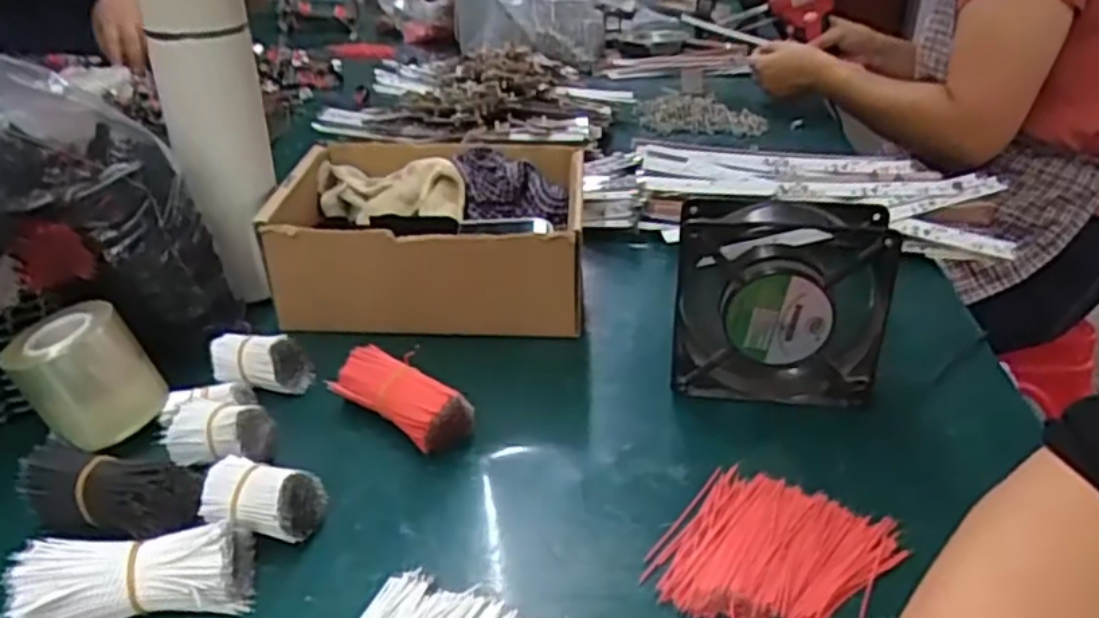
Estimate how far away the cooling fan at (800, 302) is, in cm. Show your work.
Edge pixels: (674, 299), (892, 299)
True span ≈ 13.1 cm
Apparent span = 892 - 674 = 218 px
Focal length ≈ 810 px
Depth = focal length × true span / apparent span = 810 × 13.1 / 218 = 48.7 cm
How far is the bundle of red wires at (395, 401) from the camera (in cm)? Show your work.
Edge pixels: (346, 358), (465, 438)
True span ≈ 8.5 cm
Apparent span = √((465 - 346)² + (438 - 358)²) = 143 px
Depth = focal length × true span / apparent span = 810 × 8.5 / 143 = 48.1 cm
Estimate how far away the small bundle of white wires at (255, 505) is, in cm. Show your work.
Edge pixels: (202, 488), (325, 514)
True span ≈ 6.2 cm
Apparent span = √((325 - 202)² + (514 - 488)²) = 126 px
Depth = focal length × true span / apparent span = 810 × 6.2 / 126 = 39.9 cm
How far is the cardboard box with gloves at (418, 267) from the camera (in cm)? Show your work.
Edge pixels: (257, 236), (580, 242)
True span ≈ 24.4 cm
Apparent span = √((580 - 257)² + (242 - 236)²) = 323 px
Depth = focal length × true span / apparent span = 810 × 24.4 / 323 = 61.2 cm
